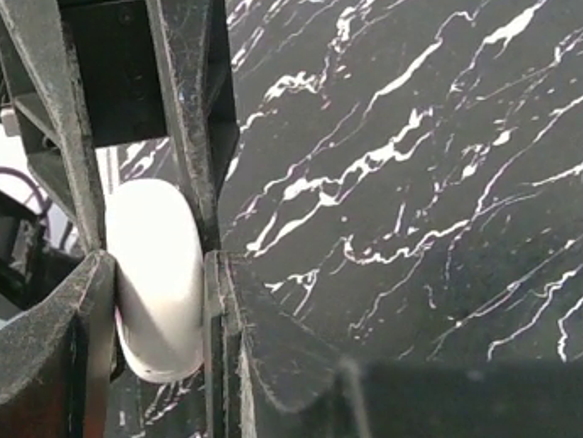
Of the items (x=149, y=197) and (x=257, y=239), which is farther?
(x=257, y=239)

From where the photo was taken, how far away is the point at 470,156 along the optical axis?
1.159ft

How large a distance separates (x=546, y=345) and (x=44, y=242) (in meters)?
0.41

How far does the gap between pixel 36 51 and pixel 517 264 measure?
22.9 centimetres

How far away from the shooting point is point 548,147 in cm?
32.3

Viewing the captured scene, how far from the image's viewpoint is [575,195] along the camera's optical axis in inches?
11.97

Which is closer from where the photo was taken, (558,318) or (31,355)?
(31,355)

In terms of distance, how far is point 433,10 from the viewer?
16.56 inches

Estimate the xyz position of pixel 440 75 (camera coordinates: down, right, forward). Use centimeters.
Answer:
(-8.3, 8.5, 39.4)

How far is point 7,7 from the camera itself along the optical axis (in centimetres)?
16.7

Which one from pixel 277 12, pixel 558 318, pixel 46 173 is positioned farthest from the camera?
pixel 277 12

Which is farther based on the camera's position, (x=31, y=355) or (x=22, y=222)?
(x=22, y=222)

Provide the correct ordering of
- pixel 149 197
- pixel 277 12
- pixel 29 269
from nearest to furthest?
pixel 149 197
pixel 29 269
pixel 277 12

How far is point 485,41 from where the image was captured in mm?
378

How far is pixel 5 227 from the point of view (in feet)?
1.67

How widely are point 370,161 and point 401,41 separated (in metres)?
0.09

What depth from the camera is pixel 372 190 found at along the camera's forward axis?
1.296 ft

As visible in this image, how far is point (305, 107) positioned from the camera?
478 mm

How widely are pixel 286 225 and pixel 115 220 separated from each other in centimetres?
29.3

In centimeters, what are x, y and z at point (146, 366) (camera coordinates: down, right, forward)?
(3.3, -3.2, 14.6)

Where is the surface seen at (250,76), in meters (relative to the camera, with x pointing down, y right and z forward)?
(-0.119, -0.034, 0.554)

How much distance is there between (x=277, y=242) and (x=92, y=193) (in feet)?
0.92

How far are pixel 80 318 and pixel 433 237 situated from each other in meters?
0.27
